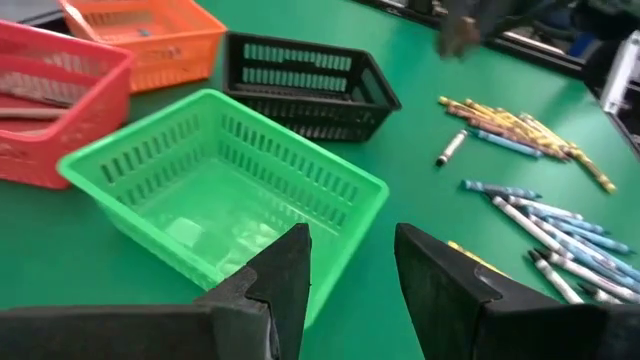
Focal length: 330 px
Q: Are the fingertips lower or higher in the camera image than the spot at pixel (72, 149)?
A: Lower
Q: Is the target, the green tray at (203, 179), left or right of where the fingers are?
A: Left
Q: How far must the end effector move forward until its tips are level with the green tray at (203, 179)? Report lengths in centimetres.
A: Approx. 13.9 centimetres
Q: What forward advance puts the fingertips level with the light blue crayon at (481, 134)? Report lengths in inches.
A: Approx. 11.8 inches
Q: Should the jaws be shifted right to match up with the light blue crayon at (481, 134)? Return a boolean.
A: True
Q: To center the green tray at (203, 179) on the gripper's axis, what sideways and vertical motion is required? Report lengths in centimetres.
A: Left 10.3 centimetres, down 2.8 centimetres
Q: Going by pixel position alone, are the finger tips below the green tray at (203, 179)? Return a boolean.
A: True
